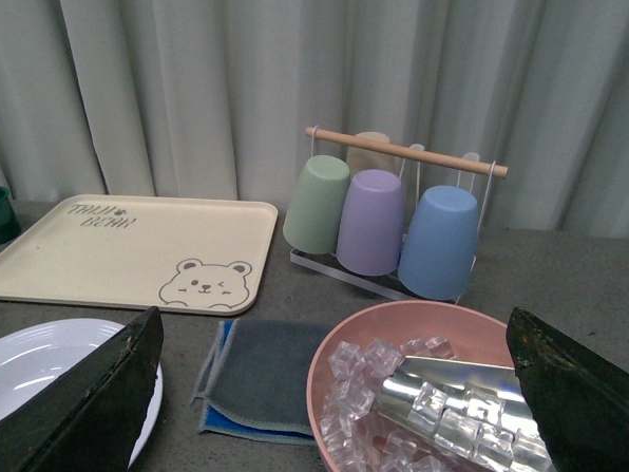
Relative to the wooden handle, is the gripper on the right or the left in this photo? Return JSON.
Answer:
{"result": "left"}
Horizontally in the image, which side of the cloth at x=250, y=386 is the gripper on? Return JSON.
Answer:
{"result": "right"}
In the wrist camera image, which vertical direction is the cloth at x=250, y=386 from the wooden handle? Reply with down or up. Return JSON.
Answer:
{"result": "down"}
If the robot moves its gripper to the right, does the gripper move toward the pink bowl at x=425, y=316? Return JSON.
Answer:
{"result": true}
